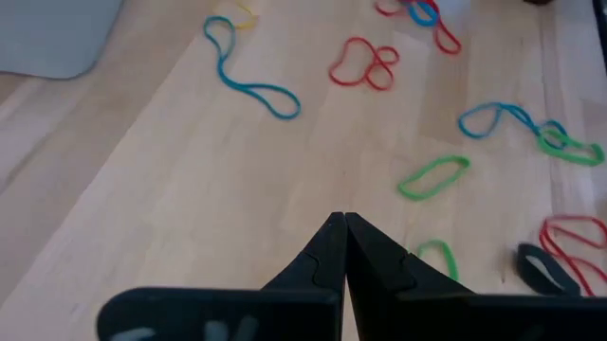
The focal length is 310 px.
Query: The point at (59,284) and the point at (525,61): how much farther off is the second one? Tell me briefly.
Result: The front-to-back separation from the point at (59,284) back to the point at (525,61) is 18.2 cm.
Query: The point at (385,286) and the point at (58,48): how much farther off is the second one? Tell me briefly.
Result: The front-to-back separation from the point at (385,286) back to the point at (58,48) is 19.9 cm.
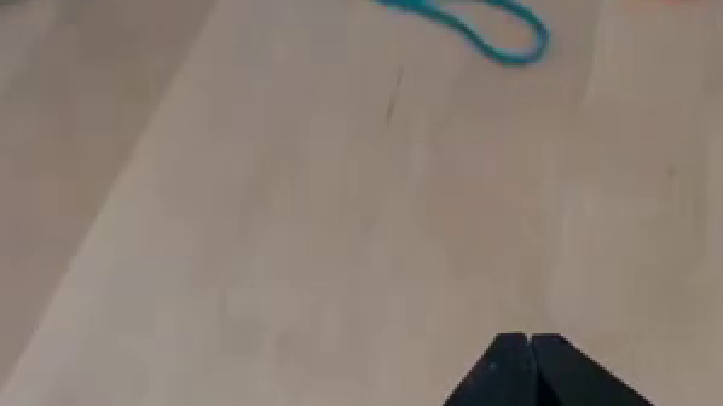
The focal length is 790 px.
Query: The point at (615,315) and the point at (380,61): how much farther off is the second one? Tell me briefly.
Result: The front-to-back separation from the point at (615,315) back to the point at (380,61) is 4.9 cm.
